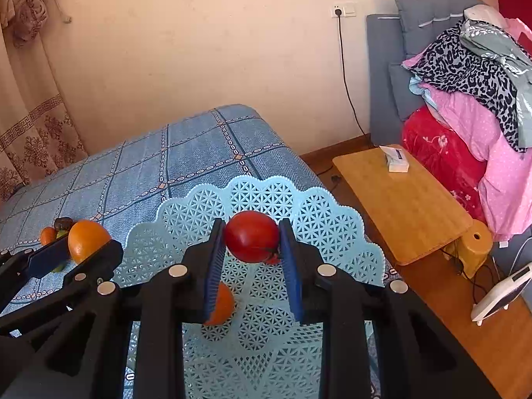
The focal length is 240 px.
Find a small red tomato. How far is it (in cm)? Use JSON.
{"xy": [251, 235], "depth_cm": 10.8}
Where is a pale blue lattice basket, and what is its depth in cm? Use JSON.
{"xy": [258, 363], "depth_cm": 13.3}
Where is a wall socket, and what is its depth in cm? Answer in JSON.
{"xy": [349, 8], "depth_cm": 103.9}
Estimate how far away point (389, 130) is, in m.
1.283
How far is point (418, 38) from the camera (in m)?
0.948
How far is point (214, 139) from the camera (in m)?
0.424
